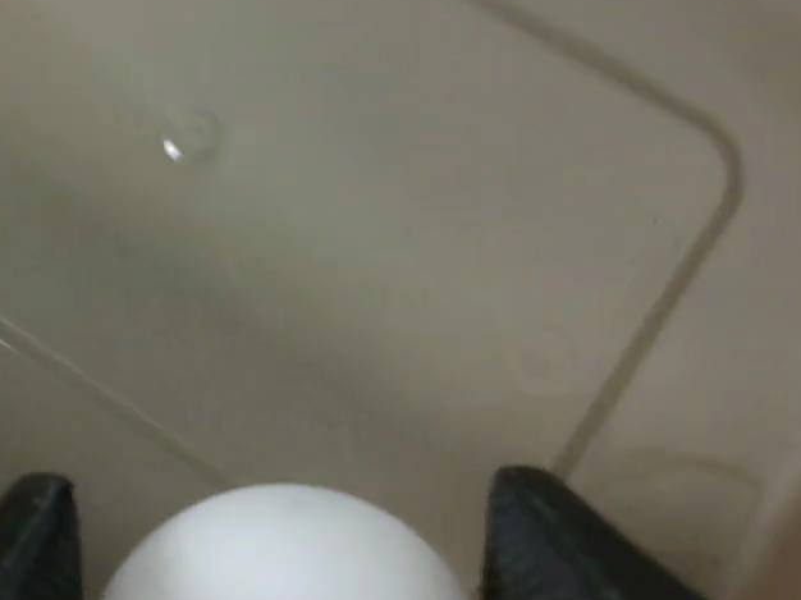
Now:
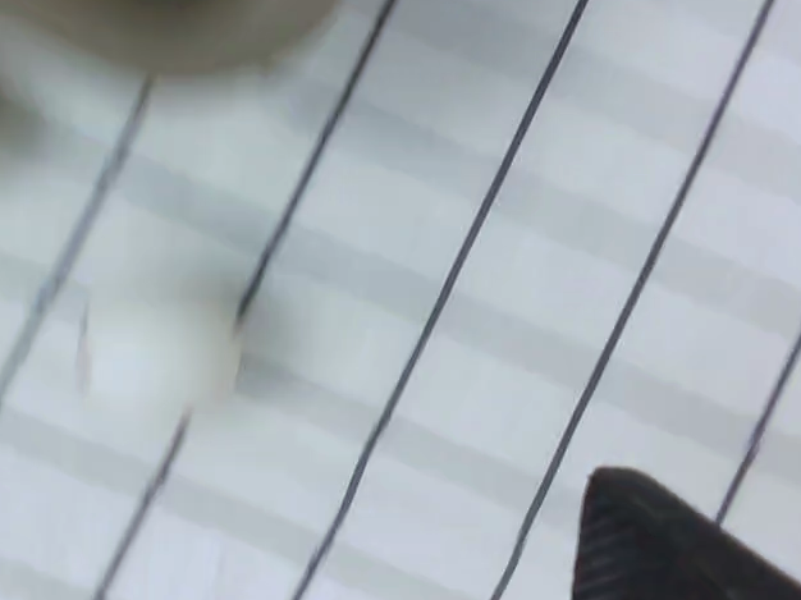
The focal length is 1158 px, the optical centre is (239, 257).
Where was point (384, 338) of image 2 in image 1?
out of view
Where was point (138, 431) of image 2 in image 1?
out of view
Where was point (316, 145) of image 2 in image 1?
out of view
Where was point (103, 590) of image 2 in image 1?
out of view
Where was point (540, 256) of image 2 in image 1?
out of view
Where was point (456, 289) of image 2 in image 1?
out of view
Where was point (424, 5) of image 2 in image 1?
out of view
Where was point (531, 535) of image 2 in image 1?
out of view
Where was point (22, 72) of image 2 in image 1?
out of view
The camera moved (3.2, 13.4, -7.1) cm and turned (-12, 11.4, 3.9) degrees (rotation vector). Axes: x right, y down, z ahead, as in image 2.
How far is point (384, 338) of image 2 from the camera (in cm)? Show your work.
Match in image 1: out of view, so can't triangulate
Estimated depth ≈ 31.1 cm
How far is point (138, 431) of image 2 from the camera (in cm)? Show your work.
Match in image 1: out of view, so can't triangulate
Estimated depth ≈ 30.6 cm
